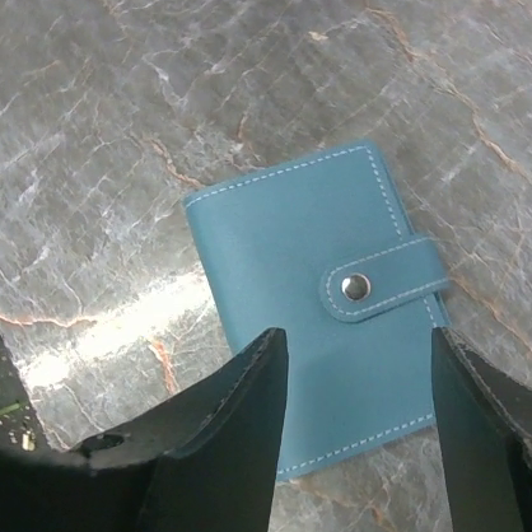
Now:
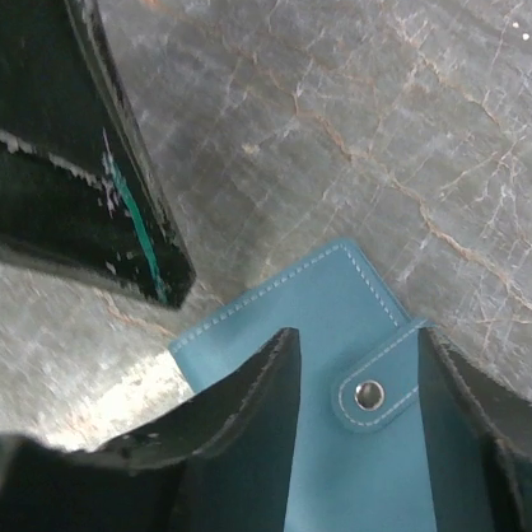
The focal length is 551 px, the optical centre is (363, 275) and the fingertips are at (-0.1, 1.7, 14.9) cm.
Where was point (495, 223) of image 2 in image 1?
out of view
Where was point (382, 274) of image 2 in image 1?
[419, 175]
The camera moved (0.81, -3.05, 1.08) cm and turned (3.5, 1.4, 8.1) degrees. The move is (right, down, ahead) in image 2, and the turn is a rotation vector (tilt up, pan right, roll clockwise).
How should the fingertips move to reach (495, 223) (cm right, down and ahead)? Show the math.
In image 1: out of view, so can't triangulate
Depth ≈ 22.0 cm
Right of the camera = (x − centre x) × depth ÷ focal length = (495 − 363) × 22.0 ÷ 551 = 5.3 cm
Down from the camera = (y − centre y) × depth ÷ focal length = (223 − 275) × 22.0 ÷ 551 = -2.1 cm
Offset = (right, down, depth) − fingertips = (5.3, -2.1, 22.0) − (-0.1, 1.7, 14.9) = (5.4, -3.8, 7.1) cm
Would the fingertips close on that exact spot? no
